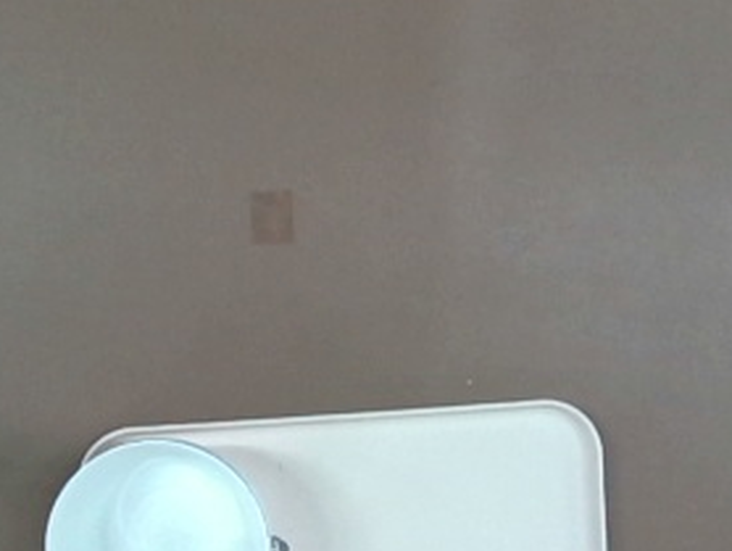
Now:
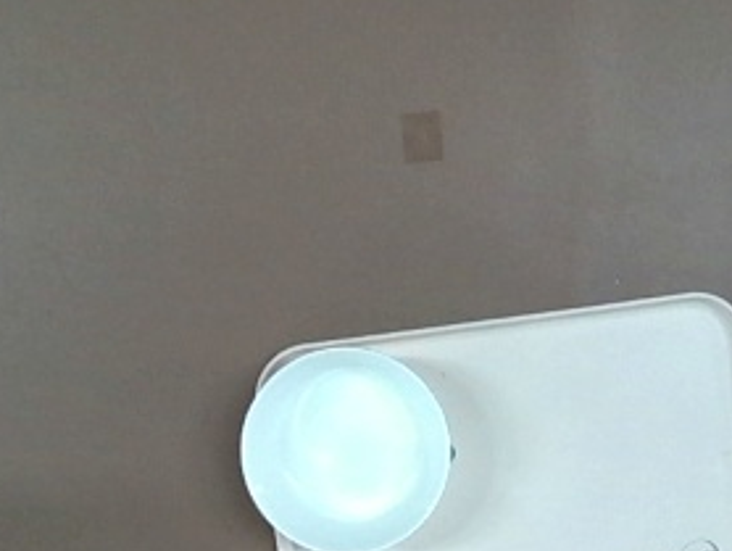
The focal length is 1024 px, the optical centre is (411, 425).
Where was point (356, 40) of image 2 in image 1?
[207, 112]
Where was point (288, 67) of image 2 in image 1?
[133, 135]
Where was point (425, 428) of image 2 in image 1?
[250, 523]
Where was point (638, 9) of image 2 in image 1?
[506, 100]
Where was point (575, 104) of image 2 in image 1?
[435, 194]
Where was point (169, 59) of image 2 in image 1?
[8, 117]
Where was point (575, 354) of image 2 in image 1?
[420, 455]
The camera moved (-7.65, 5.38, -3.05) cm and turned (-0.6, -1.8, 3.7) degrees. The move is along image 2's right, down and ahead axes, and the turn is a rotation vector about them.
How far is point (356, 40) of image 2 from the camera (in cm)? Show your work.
Same point in image 1: (207, 112)
Lens distortion: small
Corrected for the turn = (207, 112) rotated by (0.6, 1.8, -3.7) degrees = (220, 115)
Disparity in x = 220 − 356 = -136 px
Pixels from centre = 220 − 411 = -191 px
Depth = (focal length × move right − pixels from centre × move ahead) ÷ disparity = (1024 × (-7.65) − (-191) × (-3.05)) ÷ (-136) = (-7833.6 − 582.55) ÷ (-136) = -8416.15 ÷ (-136) = 61.9 cm
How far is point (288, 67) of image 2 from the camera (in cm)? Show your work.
Same point in image 1: (133, 135)
Lens distortion: small
Corrected for the turn = (133, 135) rotated by (0.6, 1.8, -3.7) degrees = (148, 143)
Disparity in x = 148 − 288 = -140 px
Pixels from centre = 148 − 411 = -263 px
Depth = (focal length × move right − pixels from centre × move ahead) ÷ disparity = (1024 × (-7.65) − (-263) × (-3.05)) ÷ (-140) = (-7833.6 − 802.15) ÷ (-140) = -8635.75 ÷ (-140) = 61.7 cm
